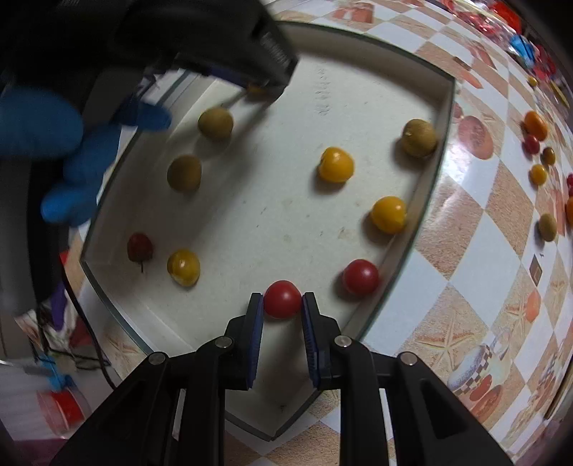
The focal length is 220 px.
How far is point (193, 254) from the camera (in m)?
0.134
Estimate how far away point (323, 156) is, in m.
0.121
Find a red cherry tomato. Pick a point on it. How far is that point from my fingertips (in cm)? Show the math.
Where the fingertips would meet: at (282, 305), depth ≈ 12.9 cm
Red cherry tomato: at (283, 300), depth ≈ 11.4 cm
Ahead = object depth - fingertip depth = 11.4 - 12.9 = -1.5 cm
Right of the fingertips ≈ 0.0 cm
Down from the fingertips ≈ -0.7 cm
Distance = sqrt(ahead^2 + right^2 + down^2) = sqrt((-1.5)^2 + 0.0^2 + (-0.7)^2) = 1.7 cm
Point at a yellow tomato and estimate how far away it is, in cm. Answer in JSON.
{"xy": [389, 211], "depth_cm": 11.0}
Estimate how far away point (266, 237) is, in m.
0.137
